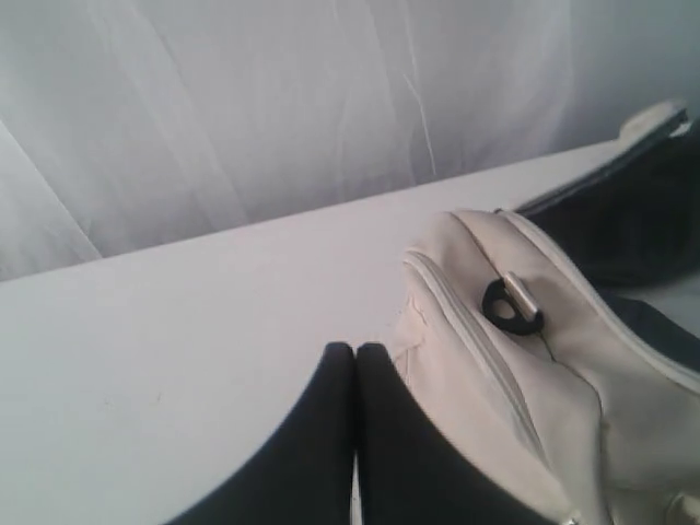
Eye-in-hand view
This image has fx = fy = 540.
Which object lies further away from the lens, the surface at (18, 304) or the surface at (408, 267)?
The surface at (18, 304) is further.
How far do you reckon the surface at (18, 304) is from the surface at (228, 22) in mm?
That's roughly 498 millimetres.
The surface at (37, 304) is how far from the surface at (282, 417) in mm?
Around 456 millimetres.
